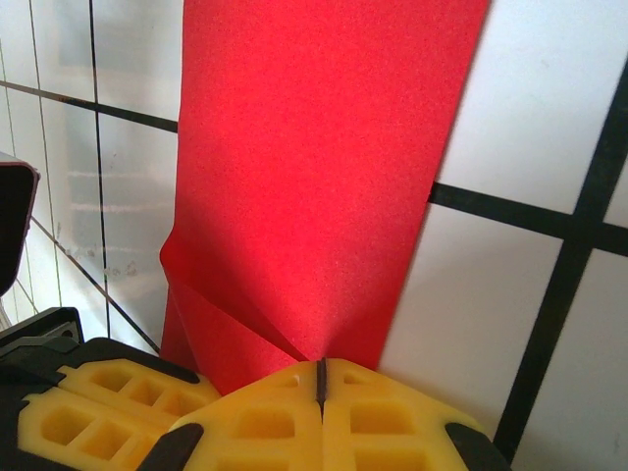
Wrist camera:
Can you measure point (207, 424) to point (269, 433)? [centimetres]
1.4 centimetres.
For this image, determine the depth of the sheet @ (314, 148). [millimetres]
92 millimetres.
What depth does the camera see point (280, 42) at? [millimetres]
94 millimetres.
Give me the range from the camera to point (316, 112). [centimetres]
8.9 centimetres.
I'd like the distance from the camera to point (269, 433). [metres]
0.073 metres.
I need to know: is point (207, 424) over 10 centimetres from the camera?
No.
